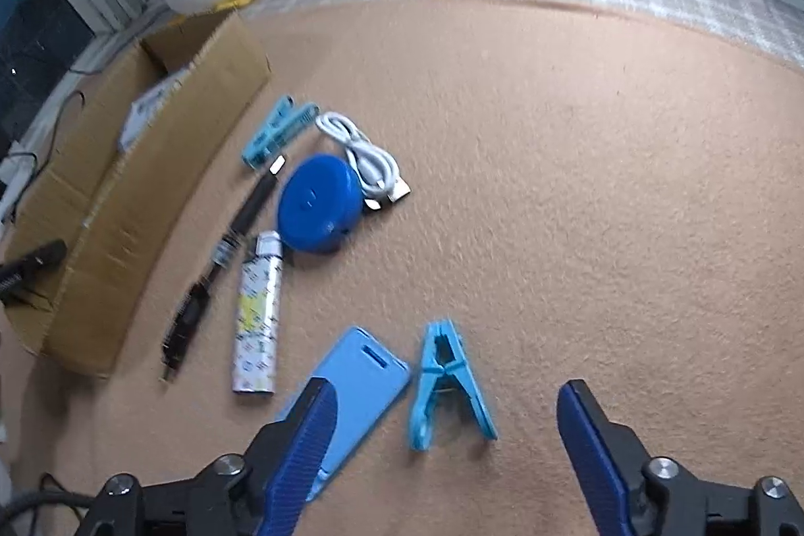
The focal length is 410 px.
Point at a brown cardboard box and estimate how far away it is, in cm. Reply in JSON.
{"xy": [115, 207], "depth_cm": 17.0}
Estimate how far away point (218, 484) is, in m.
0.064
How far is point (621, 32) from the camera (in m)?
0.226
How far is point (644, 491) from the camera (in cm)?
6.8
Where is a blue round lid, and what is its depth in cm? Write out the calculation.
Pixel: (320, 204)
Edge pixels: (293, 248), (346, 162)
Apparent size = √((346 − 293)² + (248 − 162)²) = 101 px
Physical size ≈ 4.8 cm
Distance from the camera = focal length × physical size / apparent size = 410 × 4.8 / 101 = 19.5 cm
